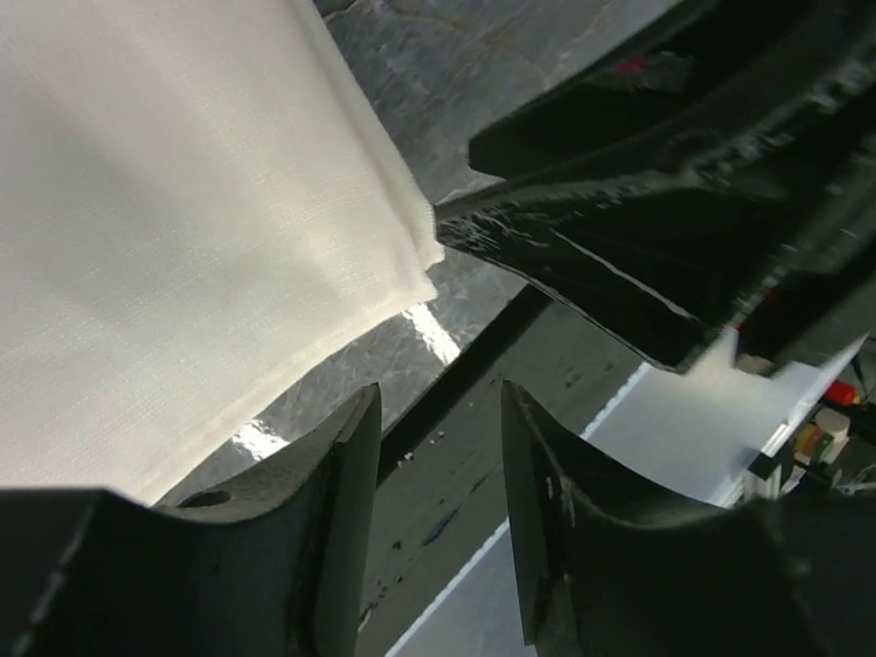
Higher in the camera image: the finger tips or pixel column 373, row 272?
pixel column 373, row 272
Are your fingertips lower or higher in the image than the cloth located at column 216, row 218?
lower
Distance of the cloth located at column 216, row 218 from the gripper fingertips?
8.4cm
